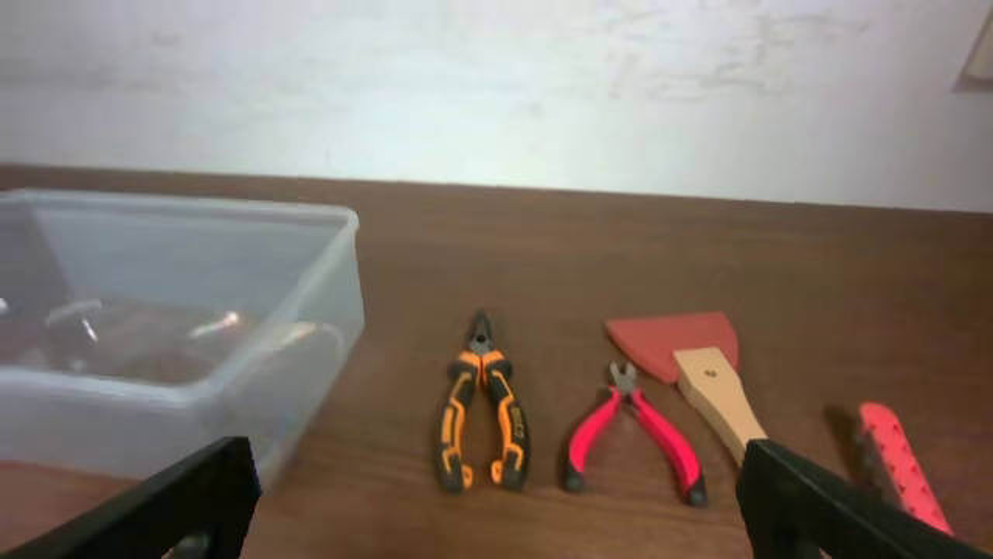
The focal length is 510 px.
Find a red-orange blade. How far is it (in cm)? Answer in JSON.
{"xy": [653, 336], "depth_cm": 37.9}
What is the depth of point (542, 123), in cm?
59.4
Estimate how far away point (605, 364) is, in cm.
36.9
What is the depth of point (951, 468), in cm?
29.0
